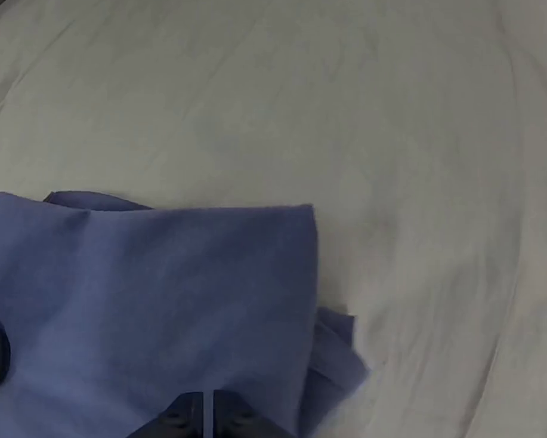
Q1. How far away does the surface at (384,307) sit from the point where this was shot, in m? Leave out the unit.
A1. 0.15

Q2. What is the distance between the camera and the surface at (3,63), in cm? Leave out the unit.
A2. 35

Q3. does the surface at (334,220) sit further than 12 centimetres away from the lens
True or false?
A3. True.

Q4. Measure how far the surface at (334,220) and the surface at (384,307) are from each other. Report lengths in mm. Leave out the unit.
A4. 51

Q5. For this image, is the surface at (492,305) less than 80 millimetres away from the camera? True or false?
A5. False.

